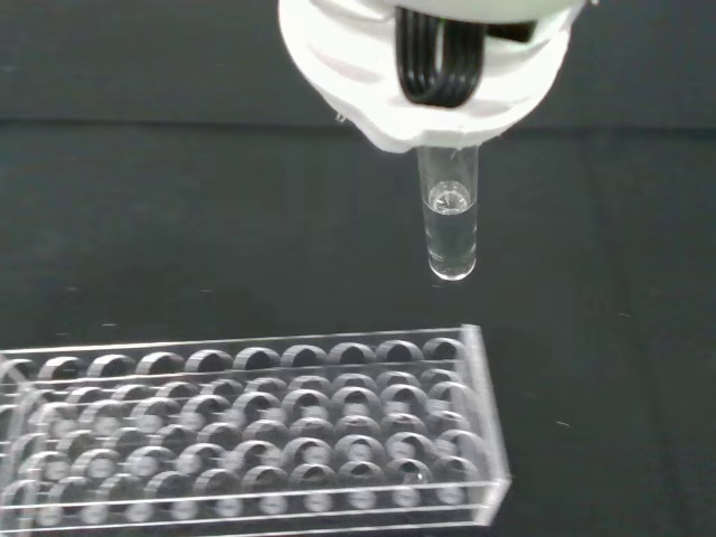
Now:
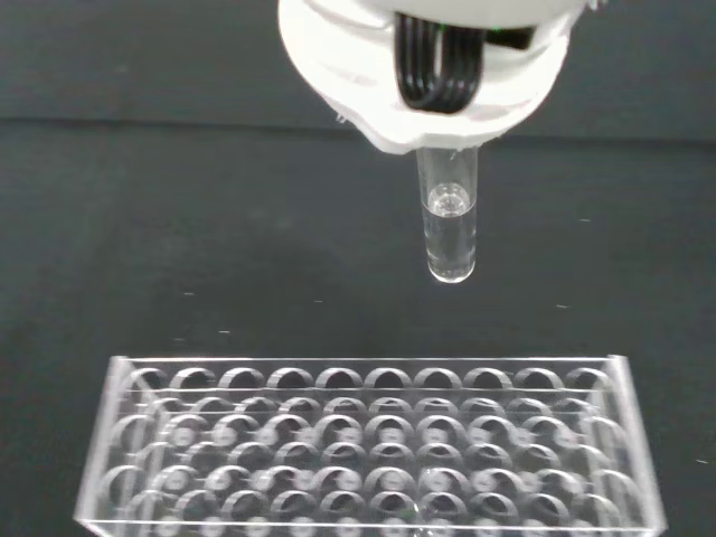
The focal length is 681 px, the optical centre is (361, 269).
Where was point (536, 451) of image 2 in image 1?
[407, 421]
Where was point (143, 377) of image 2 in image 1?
[17, 368]
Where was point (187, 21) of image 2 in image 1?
[78, 20]
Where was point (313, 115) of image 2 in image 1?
[204, 111]
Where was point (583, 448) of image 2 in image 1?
[448, 414]
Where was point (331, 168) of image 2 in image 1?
[220, 161]
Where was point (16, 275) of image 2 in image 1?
out of view
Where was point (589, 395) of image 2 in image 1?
[451, 365]
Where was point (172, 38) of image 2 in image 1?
[62, 37]
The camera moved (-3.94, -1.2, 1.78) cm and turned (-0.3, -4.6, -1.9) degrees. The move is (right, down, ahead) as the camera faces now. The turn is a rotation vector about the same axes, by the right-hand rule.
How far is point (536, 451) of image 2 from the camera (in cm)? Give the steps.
In image 1: (407, 421)
Lens distortion: small
Corrected for the turn = (407, 421) rotated by (0.3, 4.6, 1.9) degrees = (457, 421)
Parallax in x = 457 - 536 = -79 px
Pixels from centre = 457 - 361 = 96 px
Depth = (focal length × move right - pixels from centre × move ahead) / parallax = (681 × (-3.94) - 96 × 1.78) / (-79) = (-2683.14 - 170.88) / (-79) = -2854.02 / (-79) = 36.1 cm
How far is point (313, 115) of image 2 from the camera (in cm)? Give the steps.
In image 1: (204, 111)
Lens distortion: small
Corrected for the turn = (204, 111) rotated by (0.3, 4.6, 1.9) degrees = (266, 105)
Parallax in x = 266 - 313 = -47 px
Pixels from centre = 266 - 361 = -95 px
Depth = (focal length × move right - pixels from centre × move ahead) / parallax = (681 × (-3.94) - (-95) × 1.78) / (-47) = (-2683.14 - (-169.1)) / (-47) = -2514.04 / (-47) = 53.5 cm
